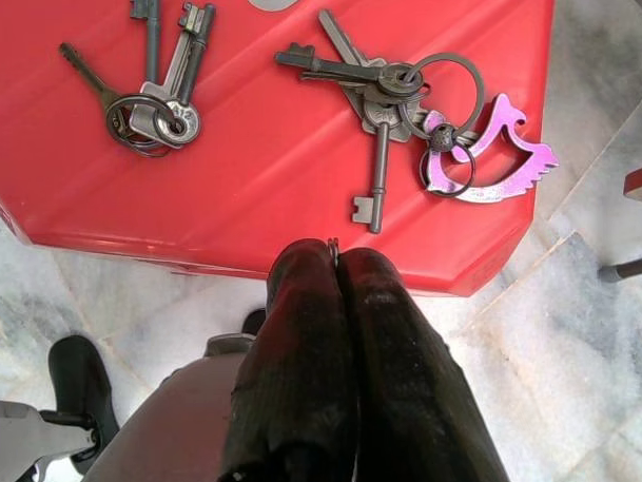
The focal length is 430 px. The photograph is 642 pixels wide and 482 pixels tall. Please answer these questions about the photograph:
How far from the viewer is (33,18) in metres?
0.19

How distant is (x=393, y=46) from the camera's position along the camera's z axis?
194 millimetres

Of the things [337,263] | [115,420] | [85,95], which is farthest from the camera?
[115,420]

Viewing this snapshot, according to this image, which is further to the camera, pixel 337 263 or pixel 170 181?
pixel 170 181

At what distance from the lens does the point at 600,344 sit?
64.2 centimetres

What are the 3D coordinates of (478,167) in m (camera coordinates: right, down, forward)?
(0.074, -0.035, 0.199)

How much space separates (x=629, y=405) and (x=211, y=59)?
2.503 feet

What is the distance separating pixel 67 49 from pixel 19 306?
532 millimetres

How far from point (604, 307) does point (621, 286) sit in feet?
0.14

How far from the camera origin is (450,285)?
204 mm

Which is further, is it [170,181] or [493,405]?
[493,405]

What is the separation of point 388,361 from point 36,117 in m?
0.21

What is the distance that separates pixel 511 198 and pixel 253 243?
123mm

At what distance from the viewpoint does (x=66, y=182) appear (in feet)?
0.64

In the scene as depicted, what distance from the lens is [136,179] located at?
194mm

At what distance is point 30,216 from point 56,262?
1.492ft

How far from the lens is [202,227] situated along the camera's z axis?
0.640 ft

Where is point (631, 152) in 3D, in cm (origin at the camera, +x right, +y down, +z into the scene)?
(46.4, -13.2, 63.3)

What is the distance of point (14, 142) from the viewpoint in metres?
0.19

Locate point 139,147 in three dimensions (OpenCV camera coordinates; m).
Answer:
(-0.082, -0.042, 0.187)

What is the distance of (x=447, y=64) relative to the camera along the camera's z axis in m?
0.20

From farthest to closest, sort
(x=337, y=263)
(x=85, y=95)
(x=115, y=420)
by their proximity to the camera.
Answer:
(x=115, y=420), (x=85, y=95), (x=337, y=263)
